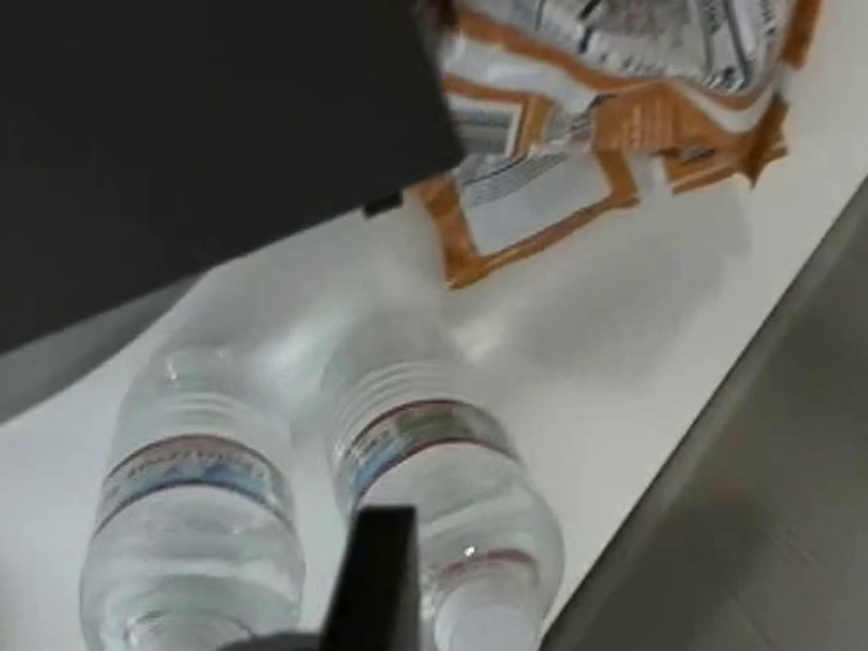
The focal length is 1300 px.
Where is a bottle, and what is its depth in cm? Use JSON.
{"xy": [198, 554], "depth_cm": 38.2}
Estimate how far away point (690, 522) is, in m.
1.335
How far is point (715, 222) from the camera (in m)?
0.511
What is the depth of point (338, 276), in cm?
48.3
